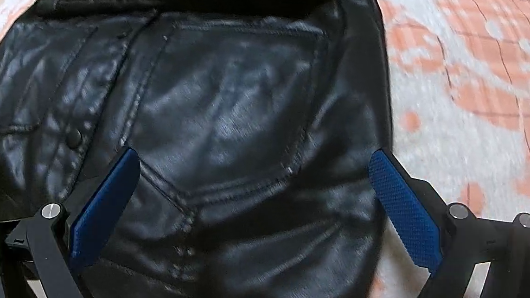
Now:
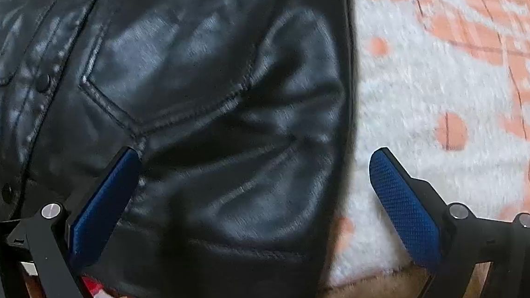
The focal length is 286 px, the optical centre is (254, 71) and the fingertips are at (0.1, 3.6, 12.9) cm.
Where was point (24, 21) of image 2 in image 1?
[48, 66]
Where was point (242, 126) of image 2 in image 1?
[291, 206]
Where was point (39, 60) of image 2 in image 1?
[68, 114]
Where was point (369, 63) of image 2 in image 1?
[403, 138]
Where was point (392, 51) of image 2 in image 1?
[423, 125]
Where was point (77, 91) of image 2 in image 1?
[114, 154]
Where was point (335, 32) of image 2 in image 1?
[378, 115]
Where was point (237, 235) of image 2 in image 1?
out of view
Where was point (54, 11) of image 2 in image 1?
[80, 60]
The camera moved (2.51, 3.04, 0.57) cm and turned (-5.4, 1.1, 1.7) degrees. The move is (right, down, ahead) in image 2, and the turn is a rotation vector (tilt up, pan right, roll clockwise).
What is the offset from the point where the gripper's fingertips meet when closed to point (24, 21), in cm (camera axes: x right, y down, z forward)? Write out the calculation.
In image 1: (48, 66)
Lens distortion: too large to triangulate
Estimated depth ≈ 21.7 cm
Right of the camera ≈ -23.4 cm
Down from the camera ≈ -5.1 cm
From the fingertips = (right, down, depth) - fingertips = (-23.4, -5.1, 21.7) - (0.1, 3.6, 12.9) = (-23.5, -8.7, 8.8) cm
Between the fingers? no
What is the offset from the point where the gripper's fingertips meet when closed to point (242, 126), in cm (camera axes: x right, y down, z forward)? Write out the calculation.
In image 1: (291, 206)
Lens distortion: too large to triangulate
Estimated depth ≈ 14.0 cm
Right of the camera = (x - centre x) * depth / focal length = (242 - 254) * 14.0 / 286 = -0.6 cm
Down from the camera = (y - centre y) * depth / focal length = (126 - 71) * 14.0 / 286 = 2.7 cm
From the fingertips = (right, down, depth) - fingertips = (-0.6, 2.7, 14.0) - (0.1, 3.6, 12.9) = (-0.7, -0.9, 1.1) cm
Between the fingers? maybe
